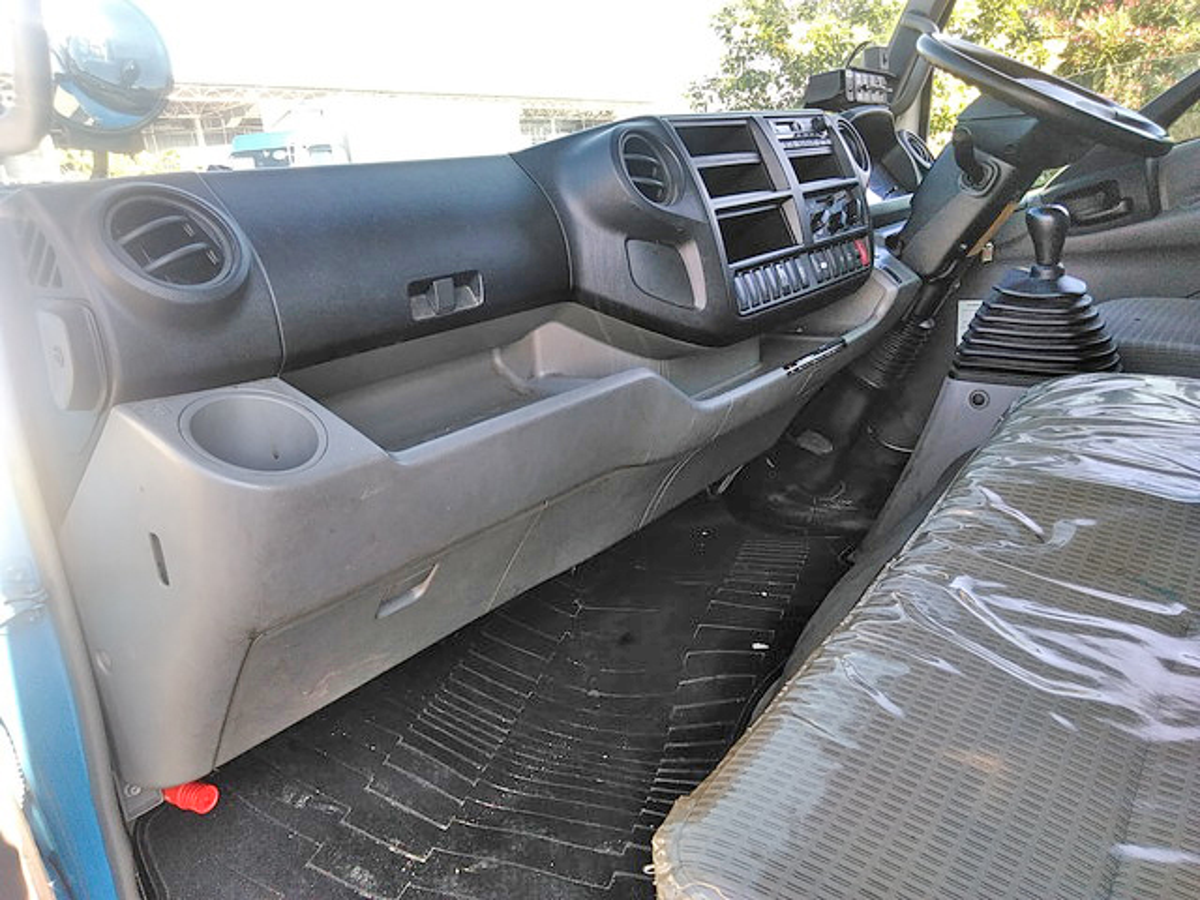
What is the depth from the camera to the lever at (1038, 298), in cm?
108.6
